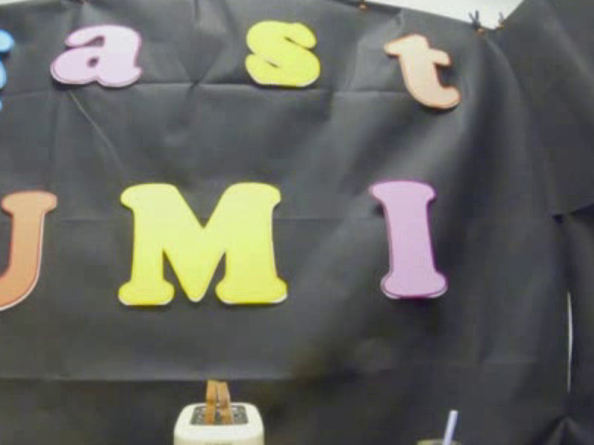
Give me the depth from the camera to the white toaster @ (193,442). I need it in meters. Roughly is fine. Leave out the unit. 0.55
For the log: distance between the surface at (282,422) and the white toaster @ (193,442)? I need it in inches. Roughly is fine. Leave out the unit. 15
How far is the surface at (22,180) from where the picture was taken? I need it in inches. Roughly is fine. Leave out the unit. 37
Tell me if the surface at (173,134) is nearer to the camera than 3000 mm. yes
